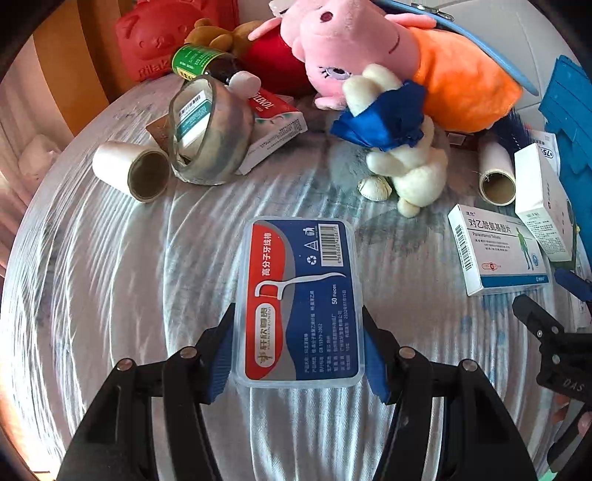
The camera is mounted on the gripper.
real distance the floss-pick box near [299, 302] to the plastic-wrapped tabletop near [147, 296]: 10.5 centimetres.
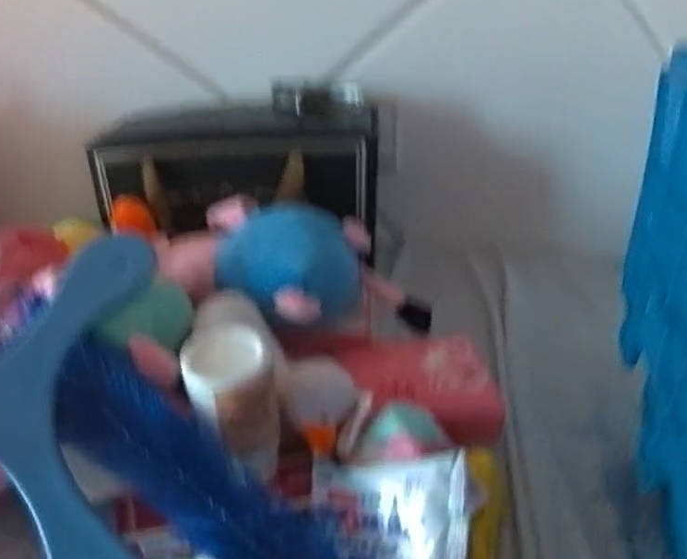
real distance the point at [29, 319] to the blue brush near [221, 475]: 15.4 centimetres.
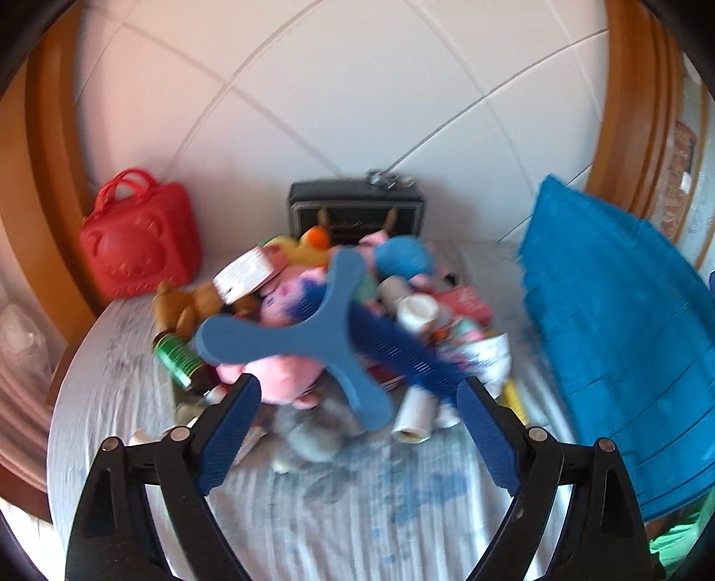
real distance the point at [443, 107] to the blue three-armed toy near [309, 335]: 57.8 centimetres.
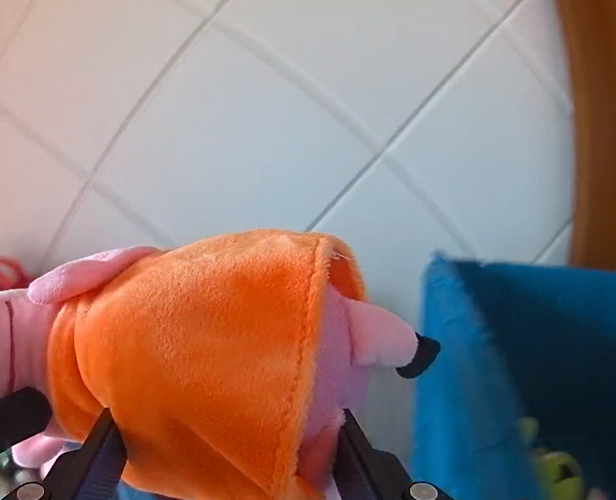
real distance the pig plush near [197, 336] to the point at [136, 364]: 2.0 centimetres.
